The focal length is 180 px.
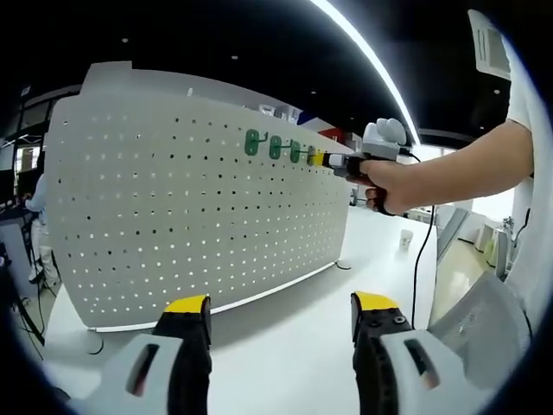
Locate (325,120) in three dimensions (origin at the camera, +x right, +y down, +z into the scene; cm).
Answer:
(115.0, -227.7, 408.5)

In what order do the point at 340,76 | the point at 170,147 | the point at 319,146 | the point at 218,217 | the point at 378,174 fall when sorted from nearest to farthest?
the point at 170,147 → the point at 378,174 → the point at 218,217 → the point at 319,146 → the point at 340,76

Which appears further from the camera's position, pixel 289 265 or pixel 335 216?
pixel 335 216

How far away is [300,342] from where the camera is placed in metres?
0.254

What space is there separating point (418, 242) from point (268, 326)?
999 millimetres

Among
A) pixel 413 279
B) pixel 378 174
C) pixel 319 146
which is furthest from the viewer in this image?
pixel 413 279

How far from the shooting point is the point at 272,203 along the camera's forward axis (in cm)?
34.5

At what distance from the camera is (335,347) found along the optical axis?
9.42 inches

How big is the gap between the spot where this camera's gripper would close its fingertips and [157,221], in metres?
0.192

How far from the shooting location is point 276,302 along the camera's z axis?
367 millimetres

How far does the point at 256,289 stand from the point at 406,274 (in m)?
0.506

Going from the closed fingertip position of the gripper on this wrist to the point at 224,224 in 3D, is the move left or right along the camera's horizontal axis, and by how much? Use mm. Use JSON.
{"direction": "left", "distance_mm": 87}

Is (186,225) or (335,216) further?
(335,216)

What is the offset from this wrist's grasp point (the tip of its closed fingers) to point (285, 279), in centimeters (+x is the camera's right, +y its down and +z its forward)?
(1.7, 11.5, 29.8)

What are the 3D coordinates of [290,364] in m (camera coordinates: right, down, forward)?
(0.017, 0.233, 0.207)

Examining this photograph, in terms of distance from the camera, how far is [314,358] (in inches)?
8.61

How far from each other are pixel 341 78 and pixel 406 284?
3152 mm

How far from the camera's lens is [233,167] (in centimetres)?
27.6

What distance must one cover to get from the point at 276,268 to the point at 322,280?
0.162 metres

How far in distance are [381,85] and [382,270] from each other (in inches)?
129.29

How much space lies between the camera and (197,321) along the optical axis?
7.5cm

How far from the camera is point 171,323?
67 millimetres

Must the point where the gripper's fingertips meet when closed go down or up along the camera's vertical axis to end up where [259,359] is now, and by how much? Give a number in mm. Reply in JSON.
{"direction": "down", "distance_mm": 177}

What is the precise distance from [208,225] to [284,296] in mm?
245

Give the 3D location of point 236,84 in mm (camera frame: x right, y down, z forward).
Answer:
(-740, -2181, 2523)

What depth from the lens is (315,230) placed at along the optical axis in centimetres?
45.9

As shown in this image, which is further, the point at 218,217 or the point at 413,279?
the point at 413,279
